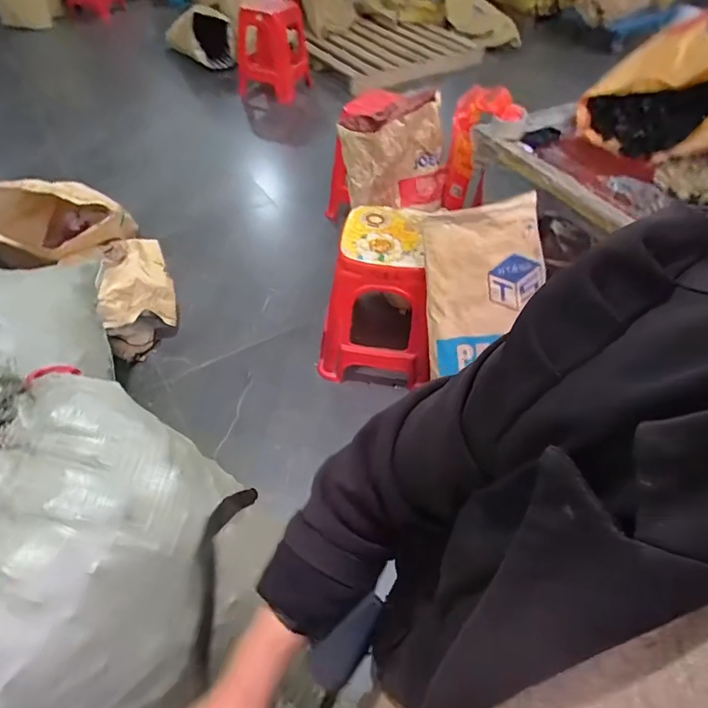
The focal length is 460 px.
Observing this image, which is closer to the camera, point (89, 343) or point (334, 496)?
point (334, 496)

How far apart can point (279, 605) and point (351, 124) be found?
163.3cm

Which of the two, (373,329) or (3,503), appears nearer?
(3,503)

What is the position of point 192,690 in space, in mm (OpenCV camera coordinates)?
(-213, 443, 608)

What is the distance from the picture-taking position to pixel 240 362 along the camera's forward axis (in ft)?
5.46

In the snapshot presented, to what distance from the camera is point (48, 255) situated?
155.7 centimetres

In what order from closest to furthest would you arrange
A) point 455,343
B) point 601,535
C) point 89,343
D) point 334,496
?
point 601,535 → point 334,496 → point 89,343 → point 455,343

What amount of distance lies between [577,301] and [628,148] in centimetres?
136.8

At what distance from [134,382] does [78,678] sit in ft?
3.96

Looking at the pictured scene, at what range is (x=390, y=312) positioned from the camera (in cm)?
184.4

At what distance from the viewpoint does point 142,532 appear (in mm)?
563

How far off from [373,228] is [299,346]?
557 millimetres

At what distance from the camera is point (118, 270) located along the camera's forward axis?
1615mm

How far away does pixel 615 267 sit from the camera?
187mm

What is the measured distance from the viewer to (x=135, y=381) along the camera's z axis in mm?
1599

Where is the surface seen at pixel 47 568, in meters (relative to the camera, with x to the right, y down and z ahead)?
(-0.327, 0.229, 0.493)

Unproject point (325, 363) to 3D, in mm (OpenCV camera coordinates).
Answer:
(-102, 33, 1637)

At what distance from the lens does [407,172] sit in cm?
182.7

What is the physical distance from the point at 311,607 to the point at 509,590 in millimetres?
212

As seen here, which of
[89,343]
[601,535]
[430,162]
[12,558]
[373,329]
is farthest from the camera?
[373,329]

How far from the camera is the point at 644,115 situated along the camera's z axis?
1.35 metres

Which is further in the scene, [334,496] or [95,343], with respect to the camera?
[95,343]

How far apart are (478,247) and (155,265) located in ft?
3.88
